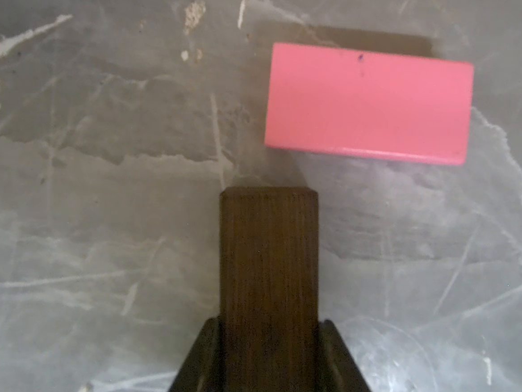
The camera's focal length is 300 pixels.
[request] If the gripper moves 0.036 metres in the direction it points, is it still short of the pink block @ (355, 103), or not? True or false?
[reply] false
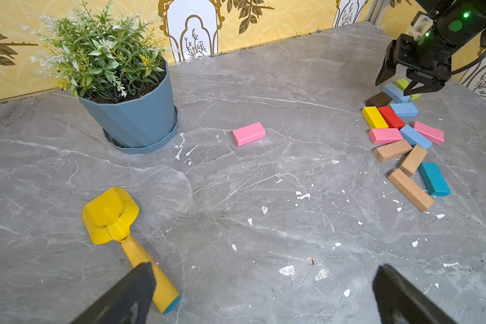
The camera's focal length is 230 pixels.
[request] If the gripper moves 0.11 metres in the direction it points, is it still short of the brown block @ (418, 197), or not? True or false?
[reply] true
